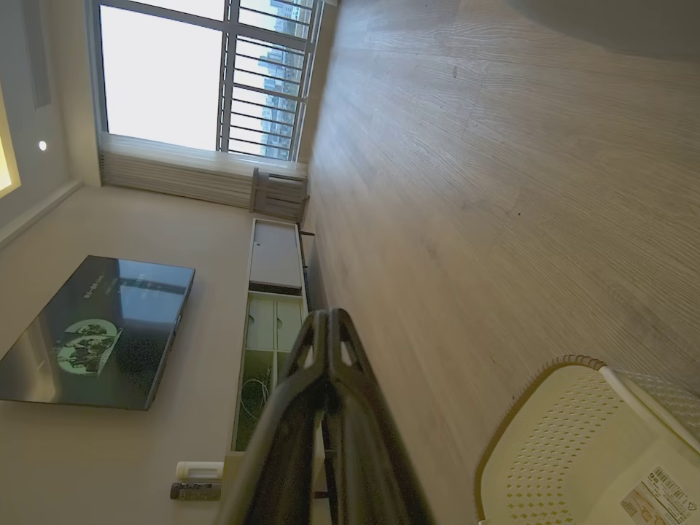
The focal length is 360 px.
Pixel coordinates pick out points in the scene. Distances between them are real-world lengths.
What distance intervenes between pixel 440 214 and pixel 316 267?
5.992 feet

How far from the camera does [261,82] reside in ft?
12.66

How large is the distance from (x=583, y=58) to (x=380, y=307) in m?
0.99

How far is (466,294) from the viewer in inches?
34.77

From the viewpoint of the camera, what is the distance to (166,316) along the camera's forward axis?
2.12 m

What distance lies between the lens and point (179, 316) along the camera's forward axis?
218.9cm

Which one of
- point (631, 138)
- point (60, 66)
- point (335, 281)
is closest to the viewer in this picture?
point (631, 138)

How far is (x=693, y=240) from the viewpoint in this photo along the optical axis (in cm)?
44.3

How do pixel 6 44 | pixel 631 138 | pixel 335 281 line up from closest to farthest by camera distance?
pixel 631 138 < pixel 335 281 < pixel 6 44

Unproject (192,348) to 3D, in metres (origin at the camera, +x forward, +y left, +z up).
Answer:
(2.092, 0.934, -0.513)

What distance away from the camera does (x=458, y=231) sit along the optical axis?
3.103 feet

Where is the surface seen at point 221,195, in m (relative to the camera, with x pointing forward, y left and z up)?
(3.703, 1.346, 0.700)

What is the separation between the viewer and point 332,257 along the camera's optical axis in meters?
2.32

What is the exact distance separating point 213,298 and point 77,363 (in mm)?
940

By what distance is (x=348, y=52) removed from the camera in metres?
2.55

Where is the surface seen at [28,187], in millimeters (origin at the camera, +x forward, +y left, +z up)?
(2969, 2856, 671)

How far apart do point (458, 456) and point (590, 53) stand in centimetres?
83.8

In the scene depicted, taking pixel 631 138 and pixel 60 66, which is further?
pixel 60 66

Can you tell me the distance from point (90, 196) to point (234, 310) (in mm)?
2261

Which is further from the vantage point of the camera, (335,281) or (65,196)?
(65,196)

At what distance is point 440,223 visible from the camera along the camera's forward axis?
1.03 metres

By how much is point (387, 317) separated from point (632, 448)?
905 mm
